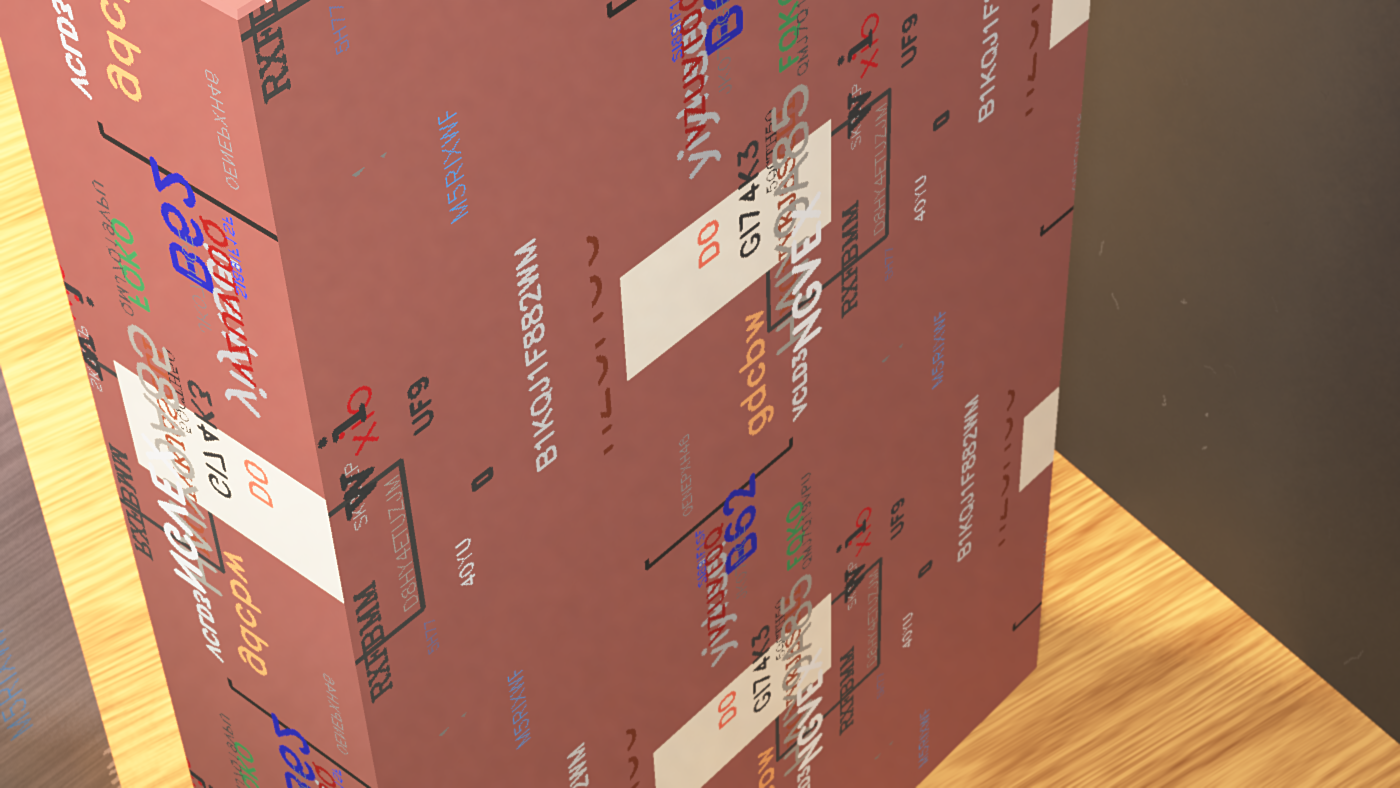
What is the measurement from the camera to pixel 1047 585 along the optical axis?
63.9 centimetres

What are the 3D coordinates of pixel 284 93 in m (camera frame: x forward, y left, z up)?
(0.335, 0.052, 0.038)

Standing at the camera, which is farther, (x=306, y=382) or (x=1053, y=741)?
(x=1053, y=741)

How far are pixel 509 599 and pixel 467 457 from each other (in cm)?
3.6

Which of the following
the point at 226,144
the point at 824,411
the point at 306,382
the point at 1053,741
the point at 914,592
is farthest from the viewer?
the point at 1053,741

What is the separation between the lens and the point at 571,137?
0.386 m

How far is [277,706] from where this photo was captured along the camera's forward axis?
433 mm

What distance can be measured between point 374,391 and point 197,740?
0.381 feet

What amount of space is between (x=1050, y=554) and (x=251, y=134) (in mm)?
348

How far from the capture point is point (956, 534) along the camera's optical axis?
552 mm

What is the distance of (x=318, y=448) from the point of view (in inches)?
14.68

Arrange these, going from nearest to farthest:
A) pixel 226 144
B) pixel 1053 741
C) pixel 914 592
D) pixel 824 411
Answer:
1. pixel 226 144
2. pixel 824 411
3. pixel 914 592
4. pixel 1053 741

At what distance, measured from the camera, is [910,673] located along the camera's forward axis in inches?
22.25

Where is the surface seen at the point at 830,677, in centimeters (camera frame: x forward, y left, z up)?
(53.5, -2.6, -5.7)

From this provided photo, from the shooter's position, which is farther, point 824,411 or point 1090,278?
point 1090,278

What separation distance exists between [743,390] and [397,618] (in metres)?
0.081

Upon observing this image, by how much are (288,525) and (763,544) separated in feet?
0.393

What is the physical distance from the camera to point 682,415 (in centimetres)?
44.5

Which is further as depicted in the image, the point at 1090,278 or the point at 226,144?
the point at 1090,278

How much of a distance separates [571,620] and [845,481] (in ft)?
0.252

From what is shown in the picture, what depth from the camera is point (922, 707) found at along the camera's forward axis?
0.578m

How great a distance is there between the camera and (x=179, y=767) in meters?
0.607

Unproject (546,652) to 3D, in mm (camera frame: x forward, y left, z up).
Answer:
(445, 26, -43)
